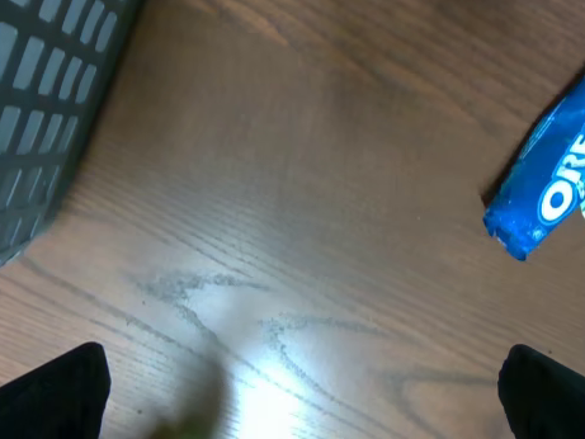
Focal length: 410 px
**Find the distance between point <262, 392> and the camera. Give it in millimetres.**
About 355mm.

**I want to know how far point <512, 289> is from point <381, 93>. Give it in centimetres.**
Just about 19.3cm.

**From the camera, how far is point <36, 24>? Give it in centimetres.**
Its depth is about 19.7cm.

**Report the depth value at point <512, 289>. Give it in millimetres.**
About 335mm from the camera.

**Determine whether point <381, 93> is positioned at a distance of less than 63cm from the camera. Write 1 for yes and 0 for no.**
1

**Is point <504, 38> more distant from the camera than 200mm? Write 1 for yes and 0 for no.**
1

